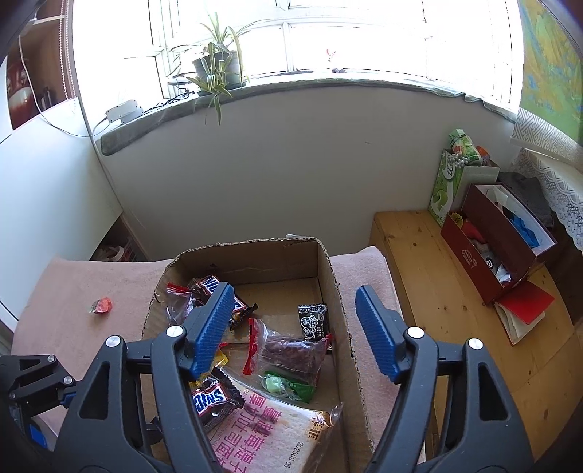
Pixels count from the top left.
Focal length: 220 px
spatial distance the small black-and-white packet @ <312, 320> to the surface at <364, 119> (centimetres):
54
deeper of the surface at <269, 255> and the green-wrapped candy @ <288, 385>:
surface at <269, 255>
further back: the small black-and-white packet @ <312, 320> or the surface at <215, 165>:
surface at <215, 165>
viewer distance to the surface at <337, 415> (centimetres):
12
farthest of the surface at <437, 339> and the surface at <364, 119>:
surface at <364, 119>
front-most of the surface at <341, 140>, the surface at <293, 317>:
surface at <293, 317>
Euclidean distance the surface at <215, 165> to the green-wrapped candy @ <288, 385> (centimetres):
61
